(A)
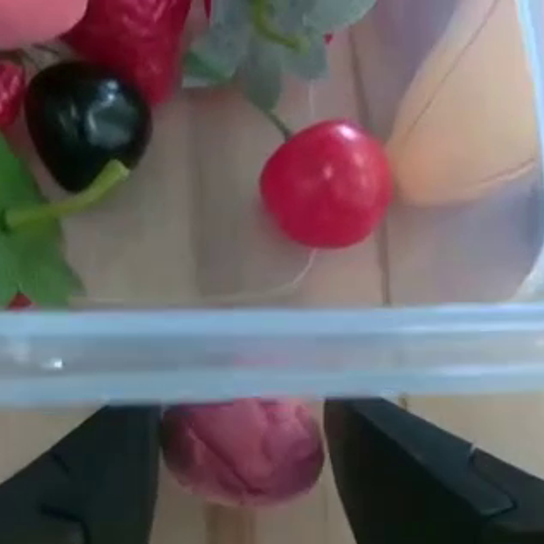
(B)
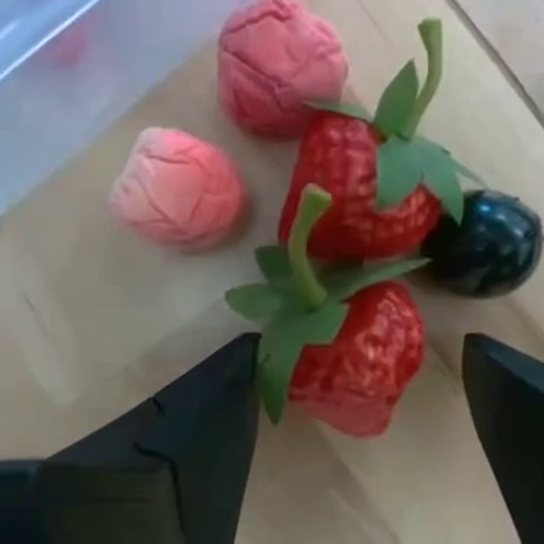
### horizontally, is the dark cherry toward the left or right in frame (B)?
Right

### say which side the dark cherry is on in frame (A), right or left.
Left

